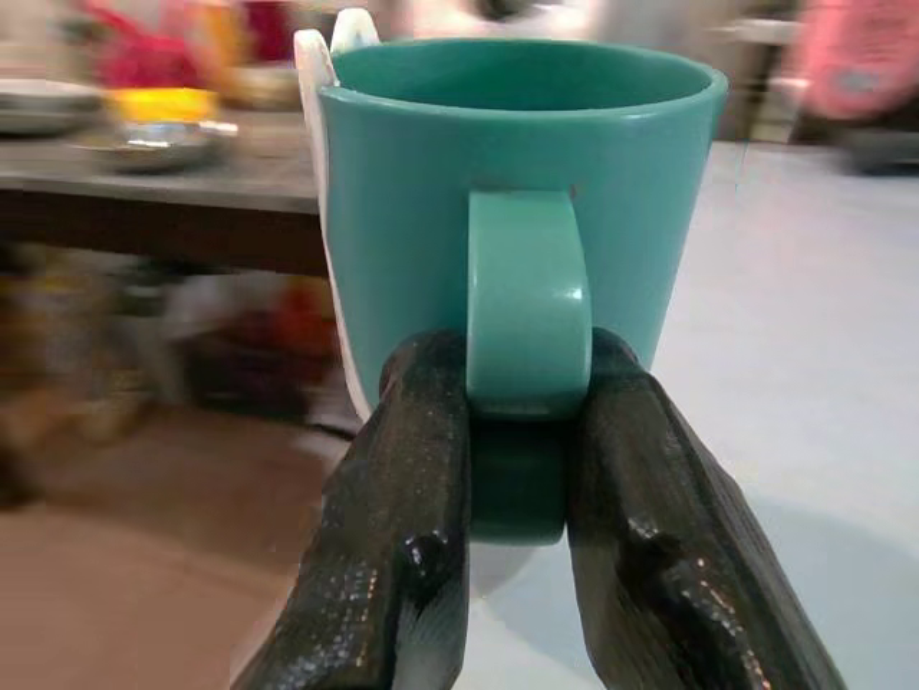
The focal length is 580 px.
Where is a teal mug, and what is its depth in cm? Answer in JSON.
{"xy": [509, 183], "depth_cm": 8.5}
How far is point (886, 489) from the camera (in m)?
0.194
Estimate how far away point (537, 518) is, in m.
0.078
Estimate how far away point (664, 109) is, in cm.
8.7
